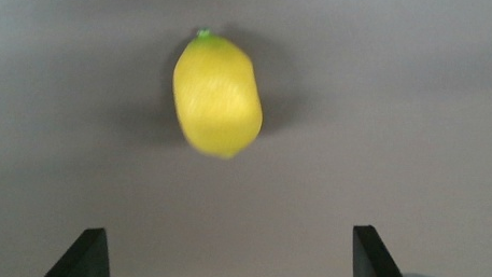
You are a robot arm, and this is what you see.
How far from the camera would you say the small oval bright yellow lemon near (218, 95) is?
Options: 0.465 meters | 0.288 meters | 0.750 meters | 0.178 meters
0.288 meters

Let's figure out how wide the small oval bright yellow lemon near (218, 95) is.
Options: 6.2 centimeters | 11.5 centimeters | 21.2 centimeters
6.2 centimeters

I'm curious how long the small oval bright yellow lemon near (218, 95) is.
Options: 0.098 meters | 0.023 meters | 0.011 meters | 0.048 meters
0.098 meters

